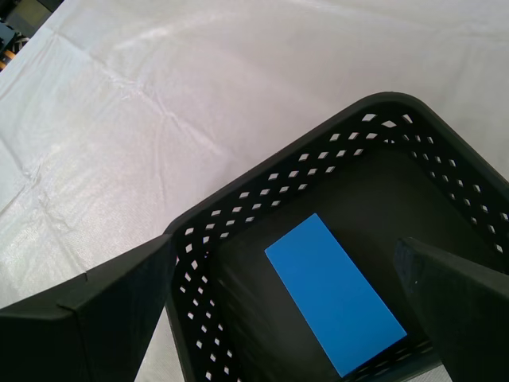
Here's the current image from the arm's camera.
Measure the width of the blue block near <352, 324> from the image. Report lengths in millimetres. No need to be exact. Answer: ~41 millimeters.
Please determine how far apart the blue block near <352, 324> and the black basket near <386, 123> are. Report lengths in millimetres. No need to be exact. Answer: ~125 millimeters.
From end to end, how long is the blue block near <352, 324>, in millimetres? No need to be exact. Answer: ~84 millimeters.
